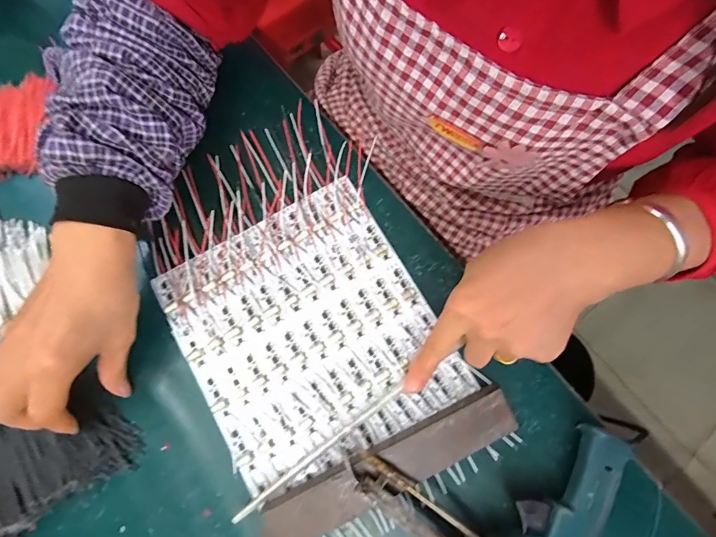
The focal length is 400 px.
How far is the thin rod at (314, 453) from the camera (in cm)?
30.9
